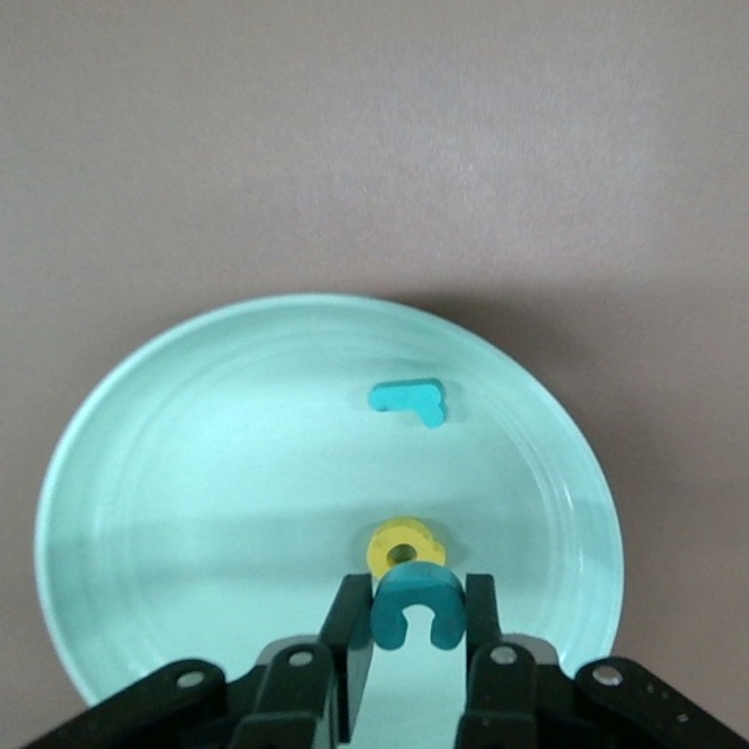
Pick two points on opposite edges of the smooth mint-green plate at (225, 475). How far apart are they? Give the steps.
Real span ≈ 18.4 cm
Edges: (40, 508), (601, 473)
Span in the image = √((601 − 40)² + (508 − 473)²) = 562 px
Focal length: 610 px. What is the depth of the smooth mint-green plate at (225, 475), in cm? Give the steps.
Distance from the camera = focal length × real span / span in the image = 610 × 18.4 / 562 = 20.0 cm
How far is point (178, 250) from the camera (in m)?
0.20
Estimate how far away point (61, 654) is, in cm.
20.6
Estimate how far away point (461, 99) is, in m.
0.20
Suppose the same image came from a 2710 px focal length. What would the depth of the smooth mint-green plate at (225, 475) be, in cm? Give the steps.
Distance from the camera = focal length × real span / span in the image = 2710 × 18.4 / 562 = 88.7 cm
